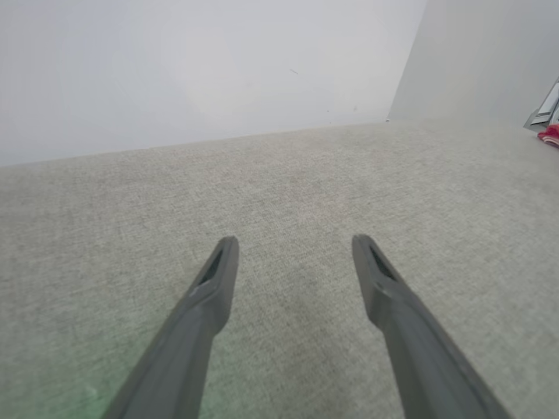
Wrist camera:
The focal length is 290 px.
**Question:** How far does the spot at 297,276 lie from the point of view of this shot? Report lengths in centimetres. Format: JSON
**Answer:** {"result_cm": 12.5}

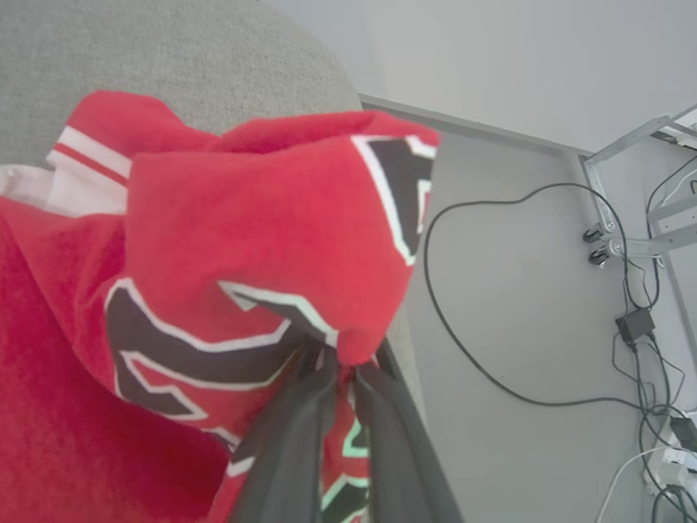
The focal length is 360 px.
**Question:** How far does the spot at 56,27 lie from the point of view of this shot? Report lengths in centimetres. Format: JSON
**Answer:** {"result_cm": 20.7}

